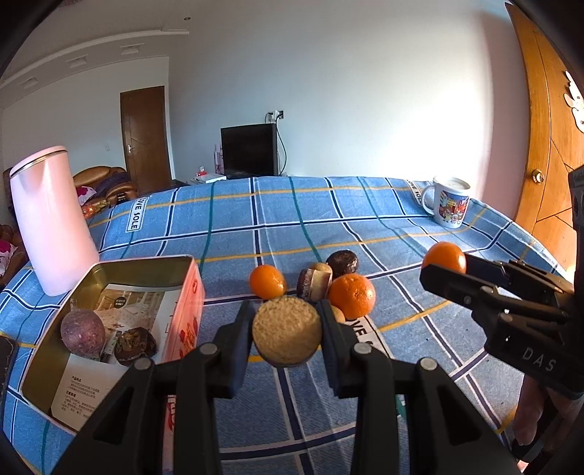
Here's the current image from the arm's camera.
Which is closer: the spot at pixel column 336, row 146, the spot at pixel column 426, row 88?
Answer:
the spot at pixel column 426, row 88
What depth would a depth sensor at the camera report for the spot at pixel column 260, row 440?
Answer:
10.6 cm
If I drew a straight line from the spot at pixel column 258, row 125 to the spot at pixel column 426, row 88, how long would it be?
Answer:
121.9 cm
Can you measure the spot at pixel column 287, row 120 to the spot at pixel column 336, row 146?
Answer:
48.4 cm
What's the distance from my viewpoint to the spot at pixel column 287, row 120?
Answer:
151.9 cm
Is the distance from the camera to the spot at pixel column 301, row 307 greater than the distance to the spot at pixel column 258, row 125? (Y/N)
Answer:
N
